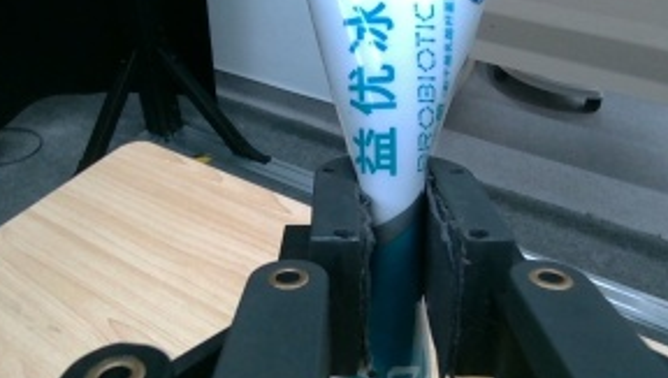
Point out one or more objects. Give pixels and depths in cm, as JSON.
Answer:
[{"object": "toothpaste tube", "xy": [400, 28], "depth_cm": 8.1}]

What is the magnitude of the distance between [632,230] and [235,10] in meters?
1.316

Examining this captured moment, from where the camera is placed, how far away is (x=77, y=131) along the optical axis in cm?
157.1

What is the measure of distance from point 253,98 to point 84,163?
1.979 ft

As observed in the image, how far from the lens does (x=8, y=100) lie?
4.489ft

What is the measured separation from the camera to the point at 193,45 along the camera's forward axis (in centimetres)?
156.3

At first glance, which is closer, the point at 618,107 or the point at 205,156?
the point at 205,156

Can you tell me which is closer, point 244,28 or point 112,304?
point 112,304

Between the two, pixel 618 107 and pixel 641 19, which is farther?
pixel 618 107

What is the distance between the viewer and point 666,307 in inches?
43.68

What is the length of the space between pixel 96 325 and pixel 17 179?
48.62 inches

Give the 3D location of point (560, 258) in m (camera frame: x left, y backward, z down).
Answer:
(-0.557, -1.234, 0.171)

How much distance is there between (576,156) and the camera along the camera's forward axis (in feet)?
5.041

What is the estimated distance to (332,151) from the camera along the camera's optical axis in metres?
1.544

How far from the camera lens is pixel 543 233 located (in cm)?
130.0

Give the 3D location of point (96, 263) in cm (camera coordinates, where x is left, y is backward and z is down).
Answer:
(19.8, -42.6, 6.2)

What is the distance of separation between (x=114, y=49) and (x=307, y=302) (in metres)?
1.731

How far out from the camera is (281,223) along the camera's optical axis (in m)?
0.464
